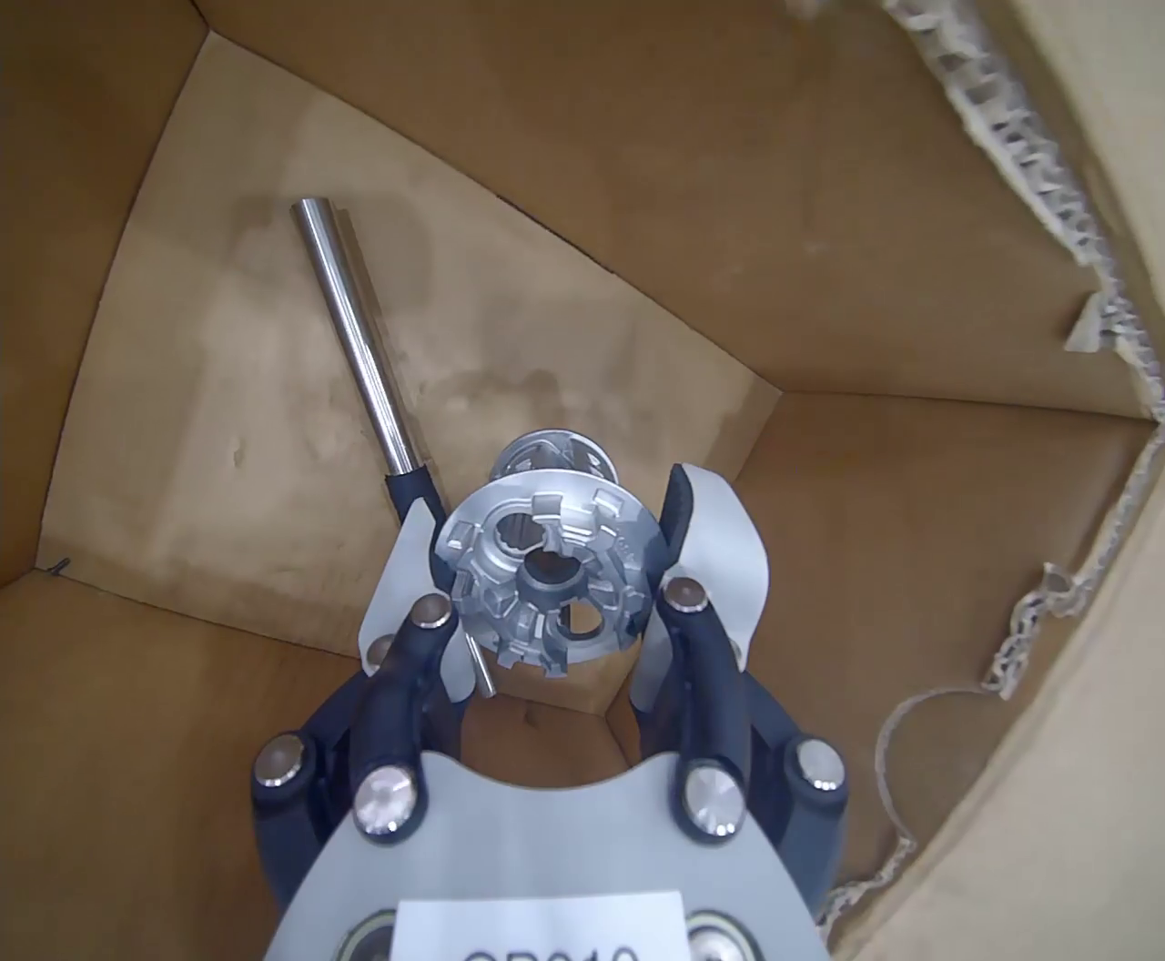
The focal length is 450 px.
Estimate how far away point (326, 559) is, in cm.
20.3
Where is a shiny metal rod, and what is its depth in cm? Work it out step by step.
Location: (313, 215)
Opposite edges: (308, 197), (408, 472)
Size in pixels = sqrt((408 - 308)^2 + (472 - 197)^2) = 293 px
Actual size: about 10.8 cm
Depth = focal length * actual size / size in pixels = 450 * 10.8 / 293 = 16.6 cm
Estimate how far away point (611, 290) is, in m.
0.203
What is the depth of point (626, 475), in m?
0.231
